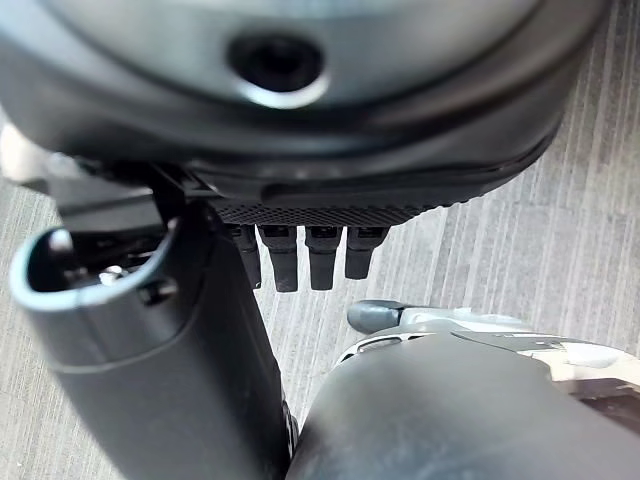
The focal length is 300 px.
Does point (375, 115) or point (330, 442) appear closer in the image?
point (375, 115)

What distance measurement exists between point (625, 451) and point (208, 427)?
0.415 feet

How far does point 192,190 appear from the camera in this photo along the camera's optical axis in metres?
0.06

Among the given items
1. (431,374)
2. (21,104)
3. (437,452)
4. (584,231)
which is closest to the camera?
(21,104)

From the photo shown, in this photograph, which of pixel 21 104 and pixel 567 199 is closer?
pixel 21 104

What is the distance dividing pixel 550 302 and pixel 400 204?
645 millimetres

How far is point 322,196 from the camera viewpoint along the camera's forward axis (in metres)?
0.07

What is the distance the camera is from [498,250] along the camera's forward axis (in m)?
0.59

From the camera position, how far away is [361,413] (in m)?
0.09

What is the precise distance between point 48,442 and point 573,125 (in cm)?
132.5

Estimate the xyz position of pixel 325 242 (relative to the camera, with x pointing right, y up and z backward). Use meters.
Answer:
(0.004, 0.004, -0.155)

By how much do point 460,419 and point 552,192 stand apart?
2.176 ft

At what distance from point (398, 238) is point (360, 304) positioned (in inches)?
6.90

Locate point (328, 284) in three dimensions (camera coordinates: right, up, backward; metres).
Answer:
(0.006, -0.022, -0.193)

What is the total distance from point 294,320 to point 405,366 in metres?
0.56

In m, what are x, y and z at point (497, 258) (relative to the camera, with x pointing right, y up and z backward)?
(0.350, -0.015, -0.587)

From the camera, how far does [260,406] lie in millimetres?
67

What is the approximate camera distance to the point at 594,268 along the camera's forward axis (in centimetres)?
54.8

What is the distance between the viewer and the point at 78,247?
51 millimetres

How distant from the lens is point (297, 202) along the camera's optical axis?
7.3 cm

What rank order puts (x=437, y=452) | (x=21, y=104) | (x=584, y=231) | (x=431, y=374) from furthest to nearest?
1. (x=584, y=231)
2. (x=431, y=374)
3. (x=437, y=452)
4. (x=21, y=104)

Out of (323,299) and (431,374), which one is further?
(323,299)

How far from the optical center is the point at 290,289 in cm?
18.4
